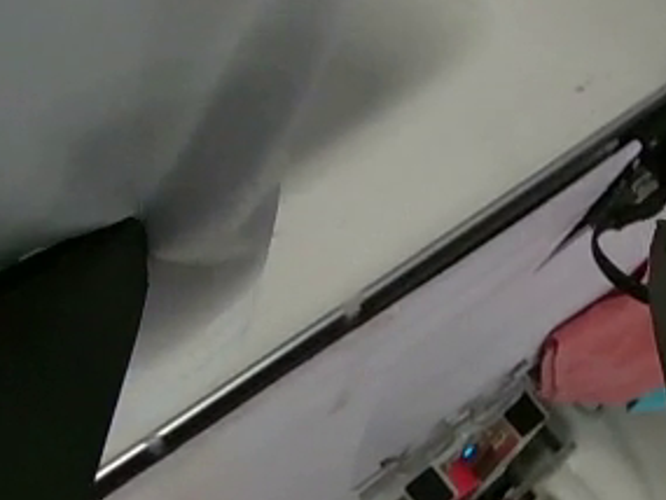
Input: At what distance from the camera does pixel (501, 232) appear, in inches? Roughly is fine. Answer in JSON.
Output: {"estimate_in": 12}
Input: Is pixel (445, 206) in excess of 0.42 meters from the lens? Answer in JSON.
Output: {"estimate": false}
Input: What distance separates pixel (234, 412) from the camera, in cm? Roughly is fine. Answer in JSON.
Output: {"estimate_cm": 27}
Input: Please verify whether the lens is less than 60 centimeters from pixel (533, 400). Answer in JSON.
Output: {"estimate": false}
